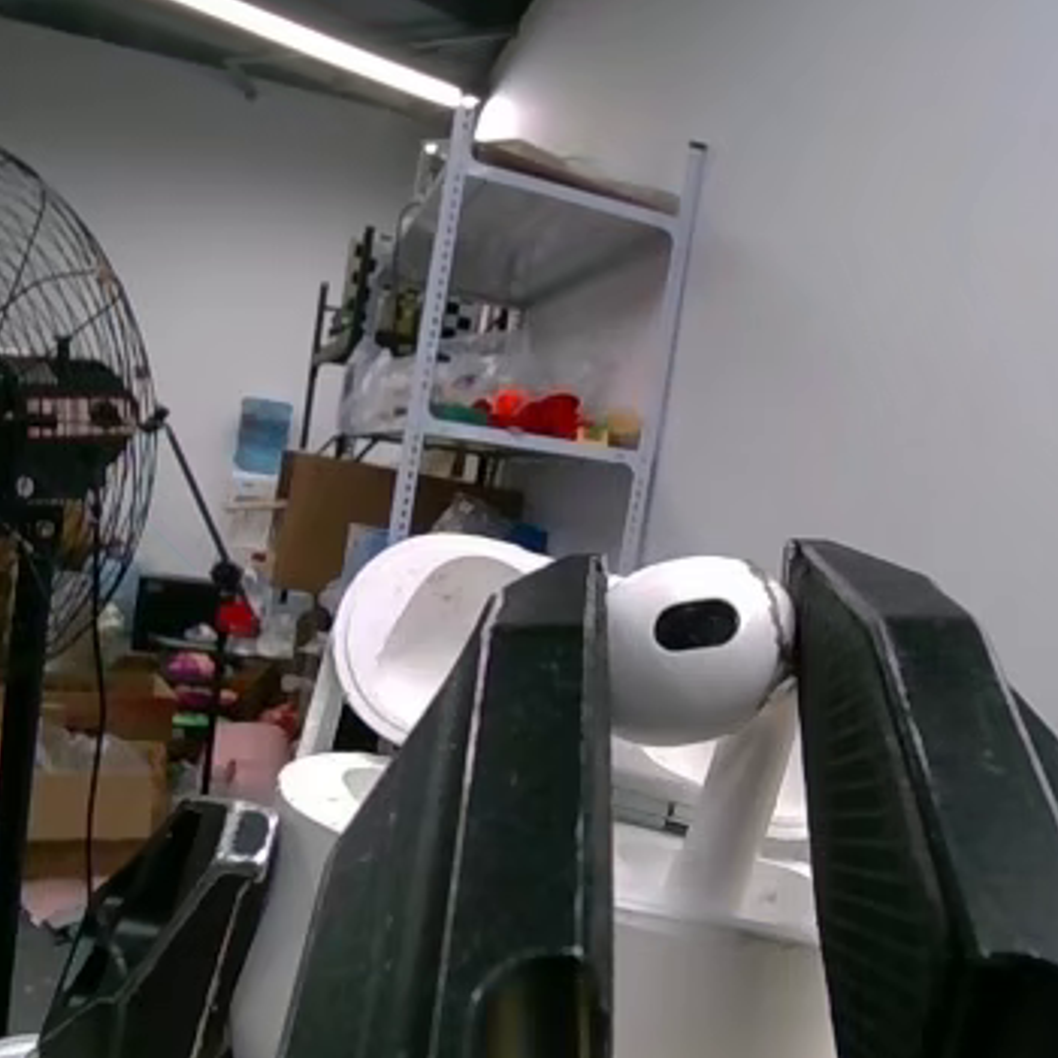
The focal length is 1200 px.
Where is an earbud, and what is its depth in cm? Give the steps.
Pixel: (702, 630)
Opposite edges: (699, 557), (699, 739)
Size in pixels = 739 − 557 = 182 px
True size ≈ 1.5 cm
Distance = focal length × true size / size in pixels = 1200 × 1.5 / 182 = 9.9 cm
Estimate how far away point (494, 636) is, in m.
0.077
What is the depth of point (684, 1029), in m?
0.104
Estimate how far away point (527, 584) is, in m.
0.084
